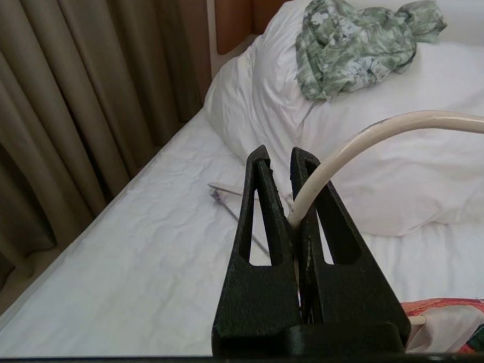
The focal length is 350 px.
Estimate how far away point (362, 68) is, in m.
0.87
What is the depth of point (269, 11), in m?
1.54
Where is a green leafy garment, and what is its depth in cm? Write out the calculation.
Location: (355, 45)
Endpoints: (296, 42), (414, 54)
Size in the image = sqrt((414 - 296)^2 + (54 - 42)^2) = 119 px
True size: about 31.2 cm
Distance from the camera = focal length * true size / size in the image = 350 * 31.2 / 119 = 91.8 cm
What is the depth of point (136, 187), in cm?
113.3
